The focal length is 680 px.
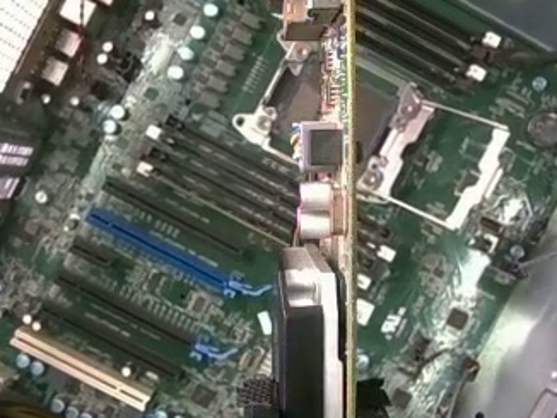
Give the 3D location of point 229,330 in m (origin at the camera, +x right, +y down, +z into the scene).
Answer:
(-0.029, 0.071, 0.397)

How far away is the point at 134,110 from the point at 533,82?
236 millimetres

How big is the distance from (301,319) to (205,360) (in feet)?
0.912

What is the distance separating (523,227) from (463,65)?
0.103 meters

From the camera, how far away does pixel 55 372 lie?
0.393 metres

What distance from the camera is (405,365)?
0.402 metres

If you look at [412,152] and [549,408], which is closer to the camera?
[412,152]

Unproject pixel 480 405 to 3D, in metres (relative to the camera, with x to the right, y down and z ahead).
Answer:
(0.126, 0.122, 0.418)

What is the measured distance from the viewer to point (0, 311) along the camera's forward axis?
15.24 inches

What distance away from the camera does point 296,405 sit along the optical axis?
132 millimetres

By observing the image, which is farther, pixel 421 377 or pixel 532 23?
pixel 421 377

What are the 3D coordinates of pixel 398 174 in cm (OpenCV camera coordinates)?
(6.9, -2.0, 38.7)

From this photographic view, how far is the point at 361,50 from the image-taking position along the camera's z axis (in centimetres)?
39.4

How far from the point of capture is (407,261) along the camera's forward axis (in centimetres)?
39.9

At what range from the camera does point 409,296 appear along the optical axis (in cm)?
40.0

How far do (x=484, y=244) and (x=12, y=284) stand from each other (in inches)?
10.99

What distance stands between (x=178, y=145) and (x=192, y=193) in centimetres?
2.9

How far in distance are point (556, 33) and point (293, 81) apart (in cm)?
14.8

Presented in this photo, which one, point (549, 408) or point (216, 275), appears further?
point (549, 408)

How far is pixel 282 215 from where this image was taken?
1.292ft

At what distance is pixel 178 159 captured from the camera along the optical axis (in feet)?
1.279
